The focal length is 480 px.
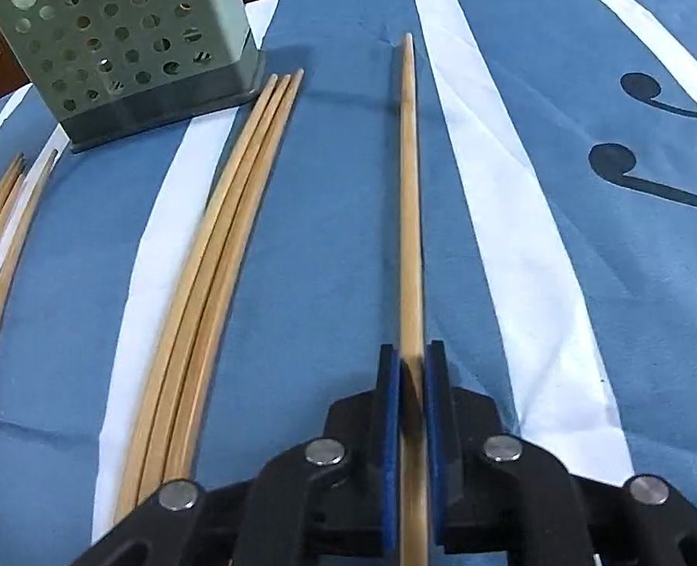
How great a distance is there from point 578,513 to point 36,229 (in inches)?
10.30

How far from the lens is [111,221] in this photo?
0.657 feet

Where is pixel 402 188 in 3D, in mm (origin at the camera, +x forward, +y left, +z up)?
(168, -19, 34)

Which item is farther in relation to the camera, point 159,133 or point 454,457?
point 159,133

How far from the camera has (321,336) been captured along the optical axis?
0.144 meters

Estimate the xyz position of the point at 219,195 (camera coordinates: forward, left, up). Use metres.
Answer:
(0.184, 0.053, 0.034)

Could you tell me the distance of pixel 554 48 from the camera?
0.705ft

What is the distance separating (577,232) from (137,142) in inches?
8.81

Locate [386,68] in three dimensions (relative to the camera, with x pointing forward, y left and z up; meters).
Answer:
(0.225, -0.017, 0.110)

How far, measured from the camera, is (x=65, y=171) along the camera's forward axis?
0.240 metres

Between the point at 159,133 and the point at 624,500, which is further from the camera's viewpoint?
the point at 159,133

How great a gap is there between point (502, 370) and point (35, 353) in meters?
0.179

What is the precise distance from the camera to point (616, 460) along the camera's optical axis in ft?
0.336

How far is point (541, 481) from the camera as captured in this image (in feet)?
0.224

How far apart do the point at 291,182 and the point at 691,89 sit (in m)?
0.203

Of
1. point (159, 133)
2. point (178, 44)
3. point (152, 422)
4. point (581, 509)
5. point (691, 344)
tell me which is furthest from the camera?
point (159, 133)

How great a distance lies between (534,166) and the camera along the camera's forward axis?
0.166 m

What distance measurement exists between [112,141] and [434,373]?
0.234 metres

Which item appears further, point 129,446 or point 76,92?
point 76,92

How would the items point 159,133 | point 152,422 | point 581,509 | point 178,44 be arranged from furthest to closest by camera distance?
point 159,133, point 178,44, point 152,422, point 581,509

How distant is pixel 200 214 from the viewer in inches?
7.41

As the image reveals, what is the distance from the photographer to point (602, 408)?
0.111 m
